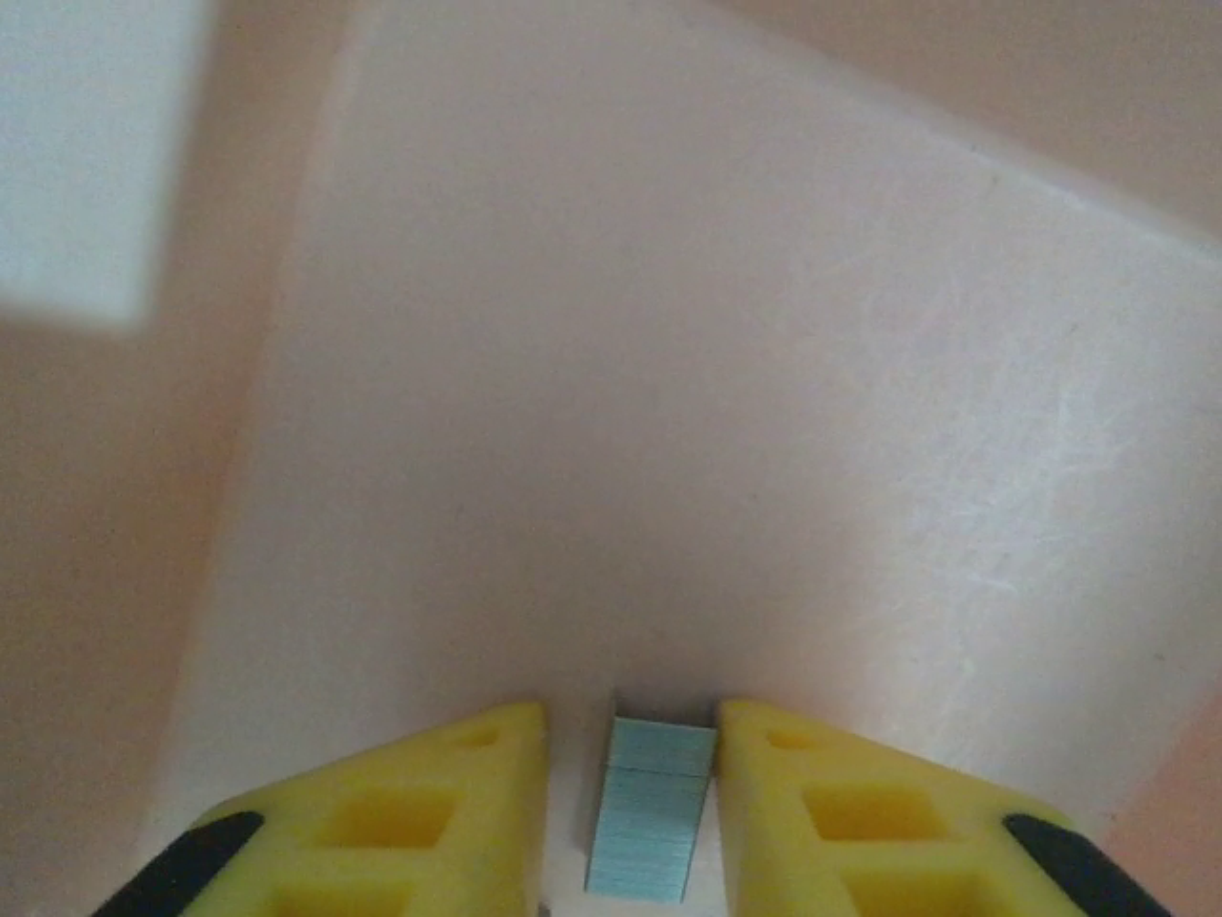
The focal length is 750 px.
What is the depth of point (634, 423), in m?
0.08
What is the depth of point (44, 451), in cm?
8.1
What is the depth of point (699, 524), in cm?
8.4
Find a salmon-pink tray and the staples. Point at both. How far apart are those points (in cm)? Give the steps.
Salmon-pink tray: pixel (726, 383), depth ≈ 7.9 cm
Staples: pixel (644, 814), depth ≈ 9.0 cm
Offset across the image ≈ 5.2 cm
Depth offset = 9.0 - 7.9 = 1.1 cm
Distance = sqrt(offset across the image^2 + depth offset^2) = sqrt(5.2^2 + 1.1^2) = 5.3 cm
